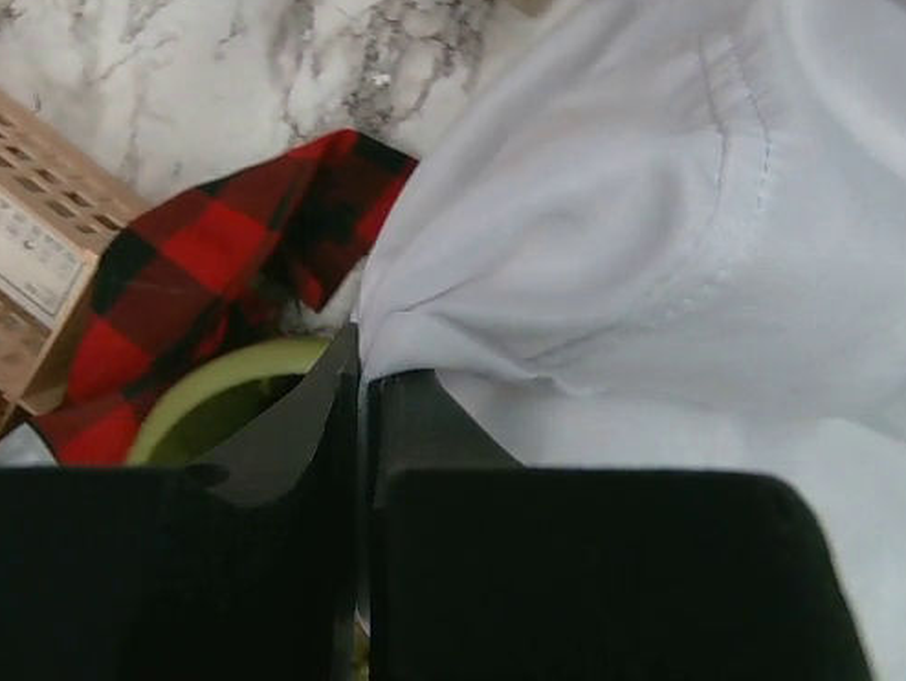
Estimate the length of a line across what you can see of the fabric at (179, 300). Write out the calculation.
Physical span ~ 18.1 cm
Endpoints: (68, 387), (382, 143)
Span in pixels = sqrt((382 - 68)**2 + (387 - 143)**2) = 398 px
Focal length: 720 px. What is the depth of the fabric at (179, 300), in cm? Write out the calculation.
Depth = focal length * physical span / span in pixels = 720 * 18.1 / 398 = 32.7 cm
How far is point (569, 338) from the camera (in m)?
0.131
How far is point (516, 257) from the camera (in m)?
0.129
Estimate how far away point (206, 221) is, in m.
0.336
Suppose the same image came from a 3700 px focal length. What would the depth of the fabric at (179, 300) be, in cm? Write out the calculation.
Depth = focal length * physical span / span in pixels = 3700 * 18.1 / 398 = 168.3 cm
